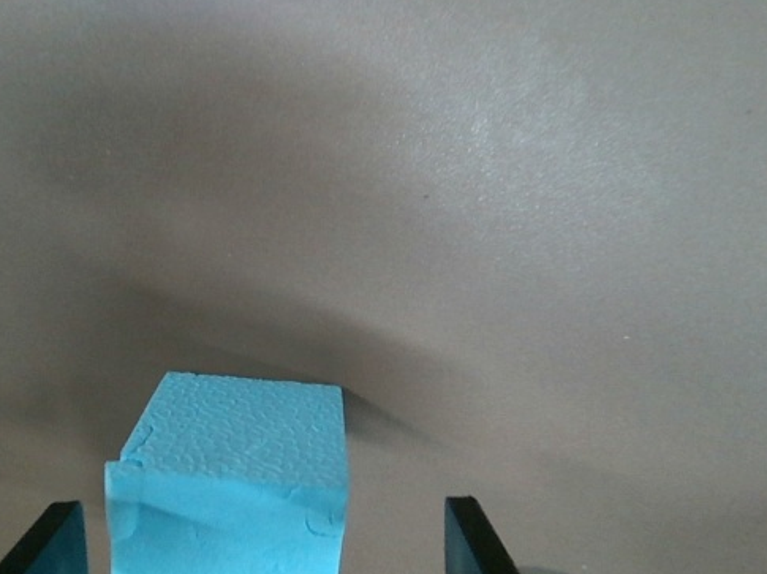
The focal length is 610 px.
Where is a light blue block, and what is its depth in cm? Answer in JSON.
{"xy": [228, 486], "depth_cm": 14.3}
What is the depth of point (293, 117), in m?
0.176
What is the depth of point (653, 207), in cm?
17.9
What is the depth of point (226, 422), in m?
0.170
